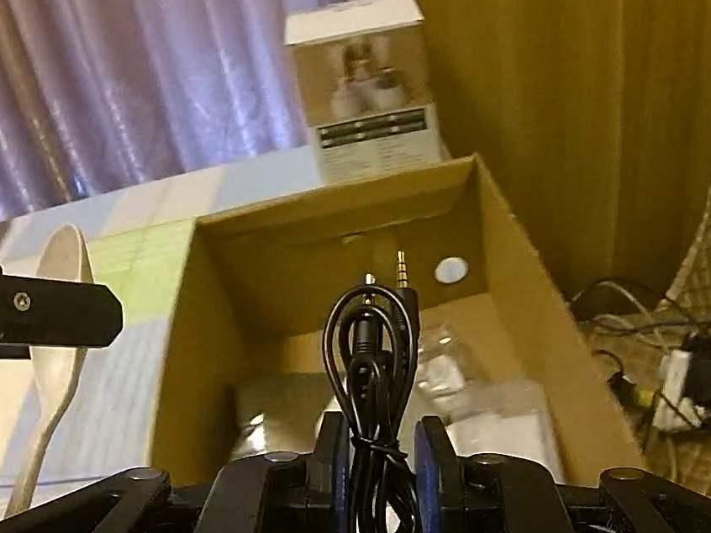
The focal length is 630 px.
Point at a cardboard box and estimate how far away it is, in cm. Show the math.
Pixel: (358, 56)
Edges: (301, 100), (428, 74)
Span in pixels = sqrt((428 - 301)^2 + (100 - 74)^2) = 130 px
True span ≈ 12.5 cm
Depth = focal length * true span / span in pixels = 630 * 12.5 / 130 = 60.6 cm
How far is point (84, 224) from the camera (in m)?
0.731
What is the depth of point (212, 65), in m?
1.508
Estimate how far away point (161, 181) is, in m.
0.777
